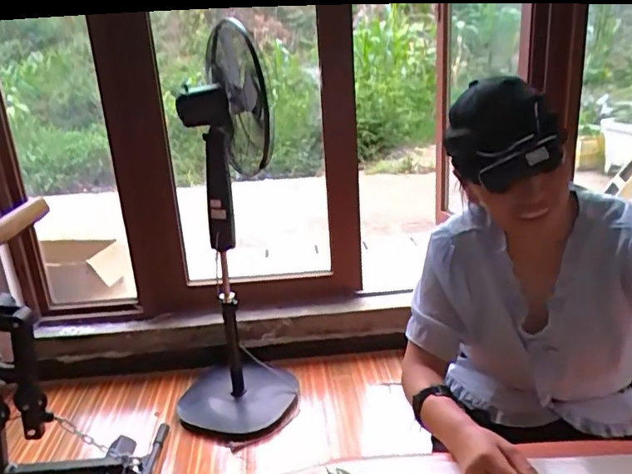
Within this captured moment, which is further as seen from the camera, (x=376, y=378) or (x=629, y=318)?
(x=376, y=378)

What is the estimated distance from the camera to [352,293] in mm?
2459

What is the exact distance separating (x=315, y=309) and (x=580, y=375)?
5.034ft

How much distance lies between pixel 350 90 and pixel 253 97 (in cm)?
27.6

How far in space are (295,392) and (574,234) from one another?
1.330m

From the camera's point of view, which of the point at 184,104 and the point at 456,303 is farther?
the point at 184,104

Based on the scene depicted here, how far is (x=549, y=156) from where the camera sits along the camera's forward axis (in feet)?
2.593

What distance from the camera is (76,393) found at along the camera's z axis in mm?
2252

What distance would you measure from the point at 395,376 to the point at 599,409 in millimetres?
1241

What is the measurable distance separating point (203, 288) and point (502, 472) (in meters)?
1.761

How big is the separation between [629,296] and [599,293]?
5.0 centimetres

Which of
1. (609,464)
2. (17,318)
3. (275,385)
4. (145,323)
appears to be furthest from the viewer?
(145,323)

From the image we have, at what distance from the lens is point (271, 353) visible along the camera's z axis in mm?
2373

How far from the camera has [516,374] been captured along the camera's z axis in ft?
3.168

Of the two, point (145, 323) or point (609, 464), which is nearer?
point (609, 464)

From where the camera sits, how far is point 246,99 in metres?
1.622

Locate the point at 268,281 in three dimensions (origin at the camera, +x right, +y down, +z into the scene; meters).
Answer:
(-0.220, 0.205, 2.591)

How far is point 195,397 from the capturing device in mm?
2209

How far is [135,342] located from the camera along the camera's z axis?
234.8 centimetres

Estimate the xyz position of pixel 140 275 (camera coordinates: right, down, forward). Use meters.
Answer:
(-0.698, 0.154, 2.244)

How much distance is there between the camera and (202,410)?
7.111 ft

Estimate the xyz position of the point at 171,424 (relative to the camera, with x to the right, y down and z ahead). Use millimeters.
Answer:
(-515, 669, 2008)

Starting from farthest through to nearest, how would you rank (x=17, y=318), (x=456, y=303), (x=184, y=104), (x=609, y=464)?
(x=184, y=104), (x=17, y=318), (x=456, y=303), (x=609, y=464)
